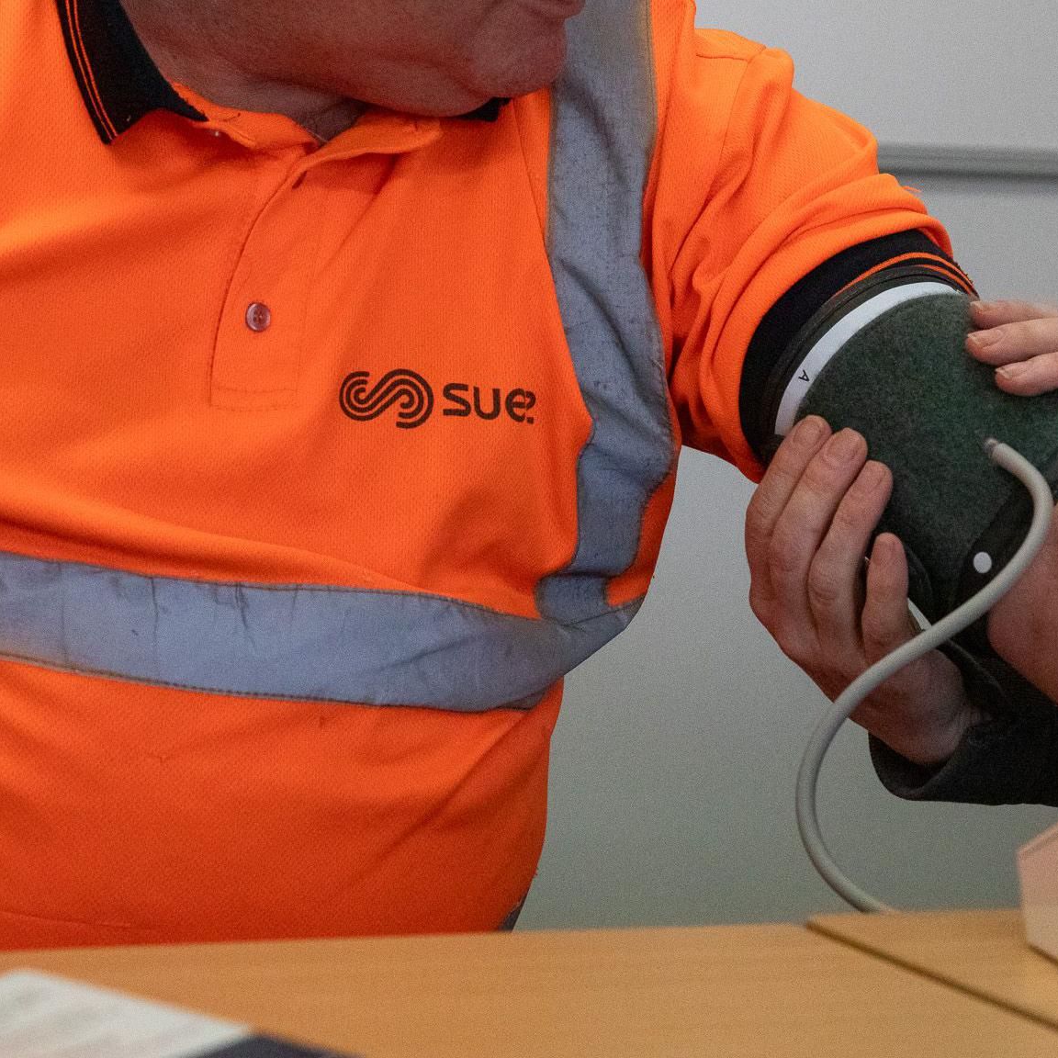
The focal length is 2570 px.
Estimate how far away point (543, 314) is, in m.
1.274
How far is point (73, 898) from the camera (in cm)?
116.5
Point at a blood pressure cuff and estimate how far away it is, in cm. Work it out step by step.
Position in the image: (928, 422)
Edge pixels: (815, 313), (1029, 520)
Size in the image = sqrt((1029 - 815)**2 + (520 - 313)**2) = 298 px
True size ~ 14.8 cm
Distance = focal length * true size / size in the image = 2570 * 14.8 / 298 = 127.6 cm
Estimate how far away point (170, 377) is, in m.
1.201
